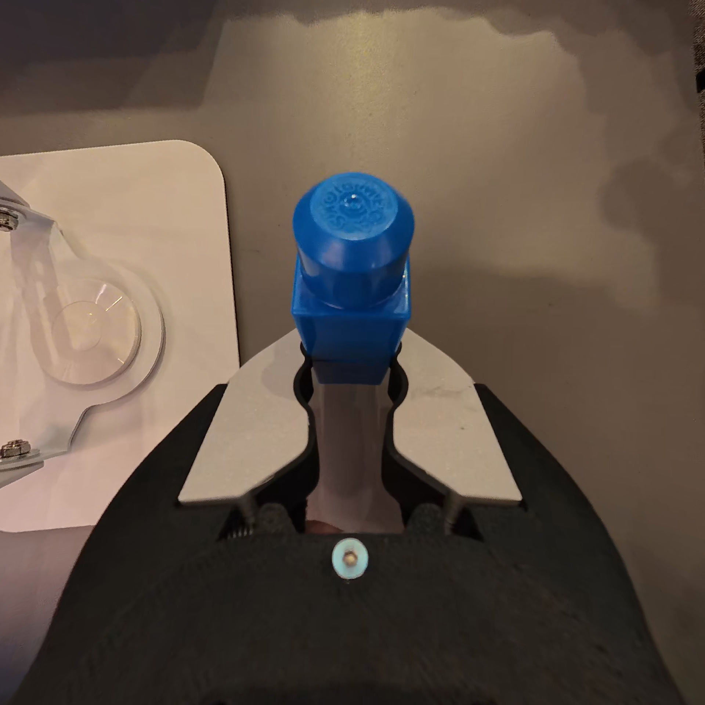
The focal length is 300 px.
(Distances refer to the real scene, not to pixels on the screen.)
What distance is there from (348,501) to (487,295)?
0.495 feet

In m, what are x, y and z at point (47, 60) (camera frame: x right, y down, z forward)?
(-0.192, -0.184, 0.186)

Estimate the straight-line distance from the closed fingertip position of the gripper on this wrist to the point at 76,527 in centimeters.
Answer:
20.6

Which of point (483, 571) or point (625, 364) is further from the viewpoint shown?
point (625, 364)

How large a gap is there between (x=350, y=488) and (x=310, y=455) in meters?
0.12

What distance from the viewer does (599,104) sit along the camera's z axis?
18.3cm

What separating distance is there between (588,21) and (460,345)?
217mm

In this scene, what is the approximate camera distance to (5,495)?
0.579ft

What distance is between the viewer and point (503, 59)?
0.604ft

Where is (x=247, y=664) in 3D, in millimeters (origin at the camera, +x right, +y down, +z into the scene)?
(-14, 41, 39)

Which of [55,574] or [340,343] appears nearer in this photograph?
[340,343]

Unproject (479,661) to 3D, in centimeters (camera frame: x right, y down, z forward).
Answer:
(1.7, 4.1, 3.9)

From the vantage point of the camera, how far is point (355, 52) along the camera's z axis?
0.607ft

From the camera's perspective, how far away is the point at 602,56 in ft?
0.60

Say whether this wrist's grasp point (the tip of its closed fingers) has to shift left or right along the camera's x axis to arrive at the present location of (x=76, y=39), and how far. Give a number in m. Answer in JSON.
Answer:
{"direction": "left", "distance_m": 0.174}

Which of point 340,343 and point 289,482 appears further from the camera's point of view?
point 340,343

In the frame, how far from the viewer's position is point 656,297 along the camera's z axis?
18.0 centimetres

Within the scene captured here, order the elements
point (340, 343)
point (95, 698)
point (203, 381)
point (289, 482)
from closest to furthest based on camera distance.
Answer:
point (95, 698) < point (289, 482) < point (340, 343) < point (203, 381)

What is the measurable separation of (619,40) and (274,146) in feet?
0.74

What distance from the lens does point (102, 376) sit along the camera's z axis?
0.17 metres

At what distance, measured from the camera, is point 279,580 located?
46mm

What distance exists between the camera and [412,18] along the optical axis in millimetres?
185

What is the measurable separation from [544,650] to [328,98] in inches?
9.80

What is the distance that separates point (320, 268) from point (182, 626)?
0.208ft

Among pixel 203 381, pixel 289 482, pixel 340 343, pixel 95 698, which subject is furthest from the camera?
pixel 203 381

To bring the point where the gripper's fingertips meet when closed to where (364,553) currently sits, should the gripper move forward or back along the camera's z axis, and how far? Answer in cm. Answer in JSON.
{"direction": "back", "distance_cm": 9.3}

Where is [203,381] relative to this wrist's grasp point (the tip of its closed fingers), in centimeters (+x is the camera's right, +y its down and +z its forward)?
(-8.9, 2.8, 3.5)
